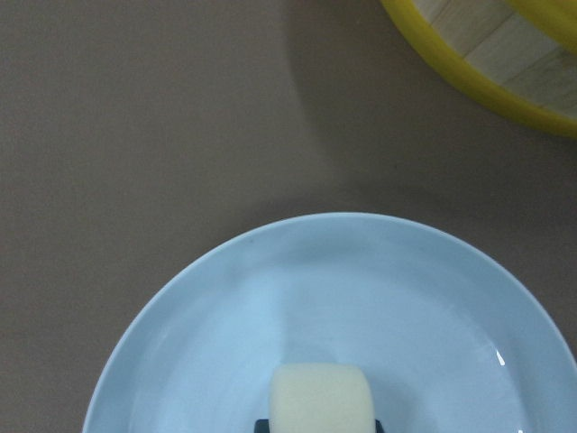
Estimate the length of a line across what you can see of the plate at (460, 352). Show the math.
Real size: about 14.9 cm
Edge pixels: (132, 322), (553, 322)
Size in pixels = 553 - 132 = 421 px
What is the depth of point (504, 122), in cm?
17.7
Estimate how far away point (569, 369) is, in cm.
15.1
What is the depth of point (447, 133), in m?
0.18
